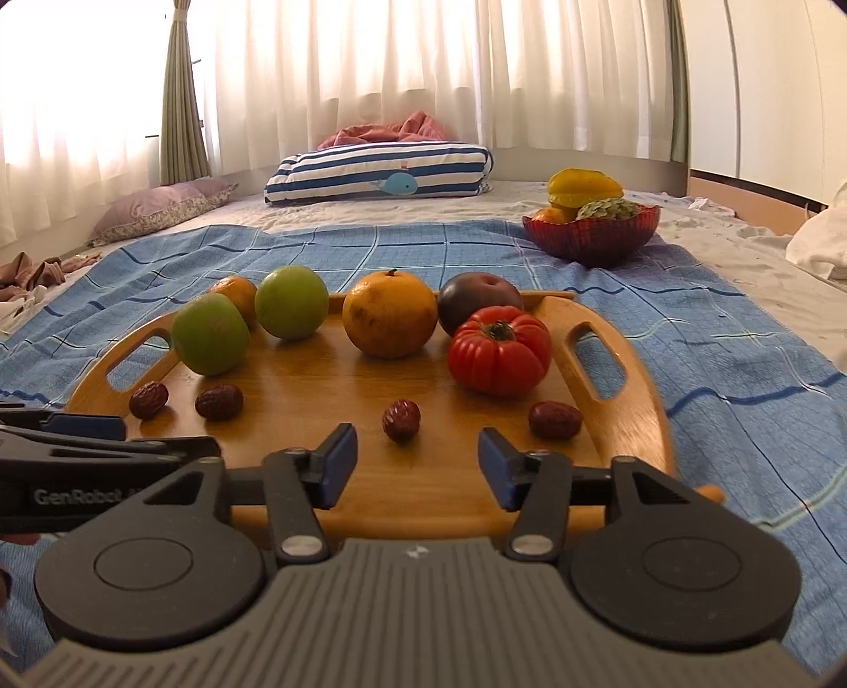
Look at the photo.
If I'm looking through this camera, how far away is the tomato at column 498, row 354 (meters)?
Approximately 0.214 meters.
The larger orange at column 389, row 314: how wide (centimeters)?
Approximately 6.4 centimeters.
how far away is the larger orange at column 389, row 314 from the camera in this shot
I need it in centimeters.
It's roughly 25.1 centimeters from the lens.
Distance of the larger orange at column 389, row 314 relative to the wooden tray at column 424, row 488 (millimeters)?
Straight line: 117 millimeters.
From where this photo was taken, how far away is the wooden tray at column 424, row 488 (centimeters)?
Around 17.2 centimeters.
